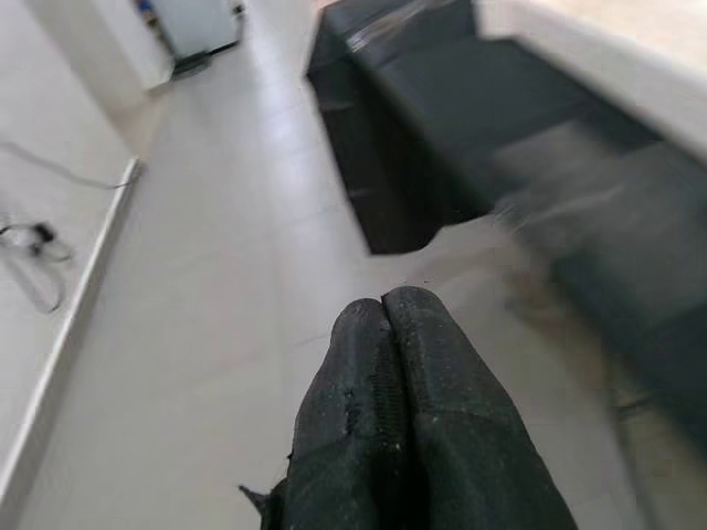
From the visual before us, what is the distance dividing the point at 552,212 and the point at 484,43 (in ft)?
0.727

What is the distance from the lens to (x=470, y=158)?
27.0 cm

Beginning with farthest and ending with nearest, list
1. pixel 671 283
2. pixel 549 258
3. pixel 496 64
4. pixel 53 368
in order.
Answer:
pixel 53 368, pixel 496 64, pixel 549 258, pixel 671 283

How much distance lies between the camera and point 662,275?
0.178m

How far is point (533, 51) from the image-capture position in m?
0.326

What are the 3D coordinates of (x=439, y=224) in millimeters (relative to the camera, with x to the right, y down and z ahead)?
(163, -92, 929)

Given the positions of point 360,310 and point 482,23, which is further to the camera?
point 482,23

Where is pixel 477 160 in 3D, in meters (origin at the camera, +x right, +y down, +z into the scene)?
(0.070, -0.065, 0.266)

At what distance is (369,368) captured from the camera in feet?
0.224

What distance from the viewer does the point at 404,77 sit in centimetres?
37.6

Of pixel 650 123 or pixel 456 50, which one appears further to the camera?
pixel 456 50

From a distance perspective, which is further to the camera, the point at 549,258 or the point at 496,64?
the point at 496,64

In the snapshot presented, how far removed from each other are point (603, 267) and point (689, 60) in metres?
0.109

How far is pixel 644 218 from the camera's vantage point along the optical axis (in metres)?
0.199

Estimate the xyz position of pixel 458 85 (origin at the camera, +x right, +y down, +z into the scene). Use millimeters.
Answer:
(74, -139, 334)

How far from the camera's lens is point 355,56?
1.493ft

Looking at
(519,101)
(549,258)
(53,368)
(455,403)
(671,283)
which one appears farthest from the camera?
(53,368)

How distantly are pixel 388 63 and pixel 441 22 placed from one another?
0.258 feet

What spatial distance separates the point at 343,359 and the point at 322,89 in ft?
2.238

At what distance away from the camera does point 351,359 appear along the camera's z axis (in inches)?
2.79

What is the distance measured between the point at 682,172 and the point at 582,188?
1.66 inches

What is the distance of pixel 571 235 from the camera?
205mm
